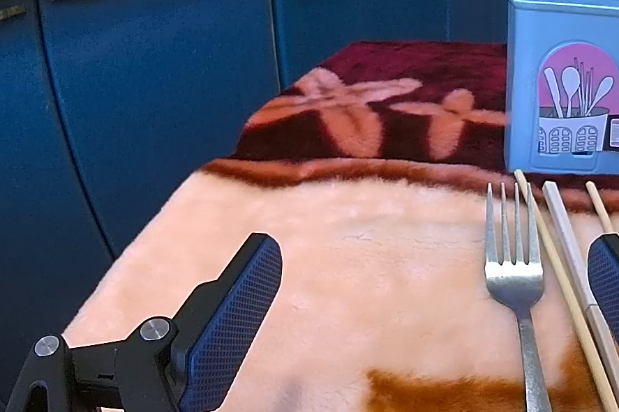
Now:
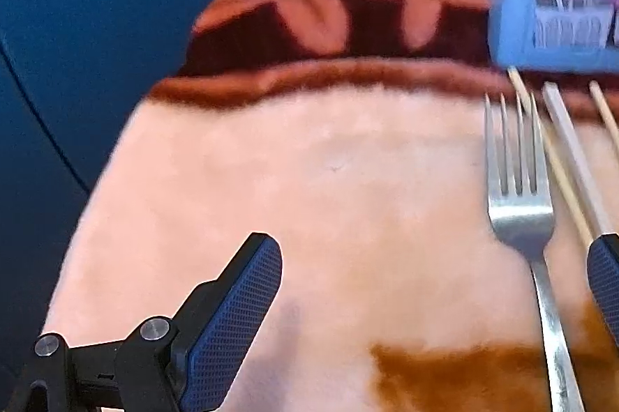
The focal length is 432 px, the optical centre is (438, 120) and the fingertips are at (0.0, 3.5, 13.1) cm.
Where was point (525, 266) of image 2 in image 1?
[513, 319]
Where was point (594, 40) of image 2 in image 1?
[592, 145]
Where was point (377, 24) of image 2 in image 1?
[407, 136]
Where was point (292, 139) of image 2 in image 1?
[323, 214]
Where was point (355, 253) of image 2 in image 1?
[365, 301]
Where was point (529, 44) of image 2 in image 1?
[535, 151]
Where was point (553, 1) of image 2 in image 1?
[554, 111]
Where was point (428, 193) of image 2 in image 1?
[435, 260]
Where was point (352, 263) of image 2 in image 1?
[362, 307]
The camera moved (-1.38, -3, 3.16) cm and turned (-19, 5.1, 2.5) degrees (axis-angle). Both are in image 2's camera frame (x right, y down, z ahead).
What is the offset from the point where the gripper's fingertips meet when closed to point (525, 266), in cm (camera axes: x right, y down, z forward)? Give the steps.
Match in image 1: (513, 319)
Lens distortion: too large to triangulate
Depth by eye ≈ 14.7 cm
Right of the camera ≈ 3.1 cm
Down from the camera ≈ 5.2 cm
Offset = (right, down, depth) - fingertips = (3.1, 5.2, 14.7) - (0.0, 3.5, 13.1) = (3.1, 1.7, 1.6) cm
Between the fingers? no
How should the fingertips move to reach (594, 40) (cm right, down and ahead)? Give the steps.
Match in image 1: (592, 145)
Lens distortion: too large to triangulate
Depth by eye ≈ 22.5 cm
Right of the camera ≈ 8.7 cm
Down from the camera ≈ -4.4 cm
Offset = (right, down, depth) - fingertips = (8.7, -4.4, 22.5) - (0.0, 3.5, 13.1) = (8.7, -7.9, 9.4) cm
Between the fingers? no
